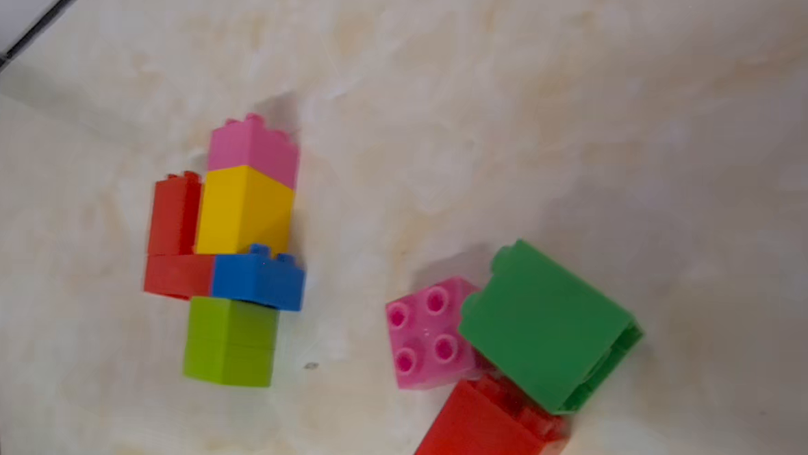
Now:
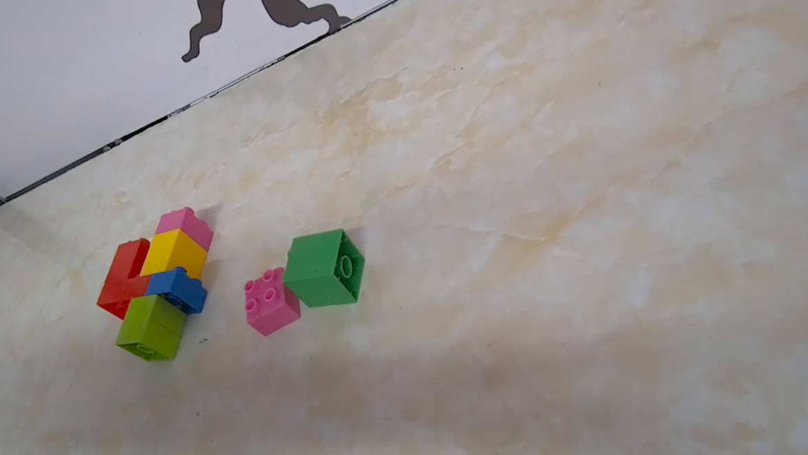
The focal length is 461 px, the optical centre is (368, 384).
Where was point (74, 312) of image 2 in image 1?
[118, 264]
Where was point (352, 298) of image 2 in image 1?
[628, 367]
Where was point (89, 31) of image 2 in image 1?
out of view
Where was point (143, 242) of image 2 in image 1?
[192, 182]
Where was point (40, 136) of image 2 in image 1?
out of view
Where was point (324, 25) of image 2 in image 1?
out of view
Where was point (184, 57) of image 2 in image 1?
out of view
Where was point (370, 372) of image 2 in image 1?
out of view
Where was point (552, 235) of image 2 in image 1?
out of view
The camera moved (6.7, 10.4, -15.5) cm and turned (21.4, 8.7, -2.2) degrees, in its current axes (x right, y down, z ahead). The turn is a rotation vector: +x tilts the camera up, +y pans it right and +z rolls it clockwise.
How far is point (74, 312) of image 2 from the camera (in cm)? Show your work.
Same point in image 1: (118, 264)
Lens distortion: small, but non-square pixels can throw off triangulation
Estimated depth ≈ 47.6 cm
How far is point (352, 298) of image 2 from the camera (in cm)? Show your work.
Same point in image 1: (628, 367)
Lens distortion: small
Corrected for the turn = (628, 367) rotated by (-21.4, -8.7, 2.2) degrees = (551, 549)
Shift in y = 549 - 298 = 251 px
Pixels from centre = 549 - 384 = 165 px
Depth = (focal length * move down - pixels from centre * move ahead) / shift = (461 * 10.4 - 165 * (-15.5)) / 251 = (4794.4 - (-2557.5)) / 251 = 7351.9 / 251 = 29.3 cm
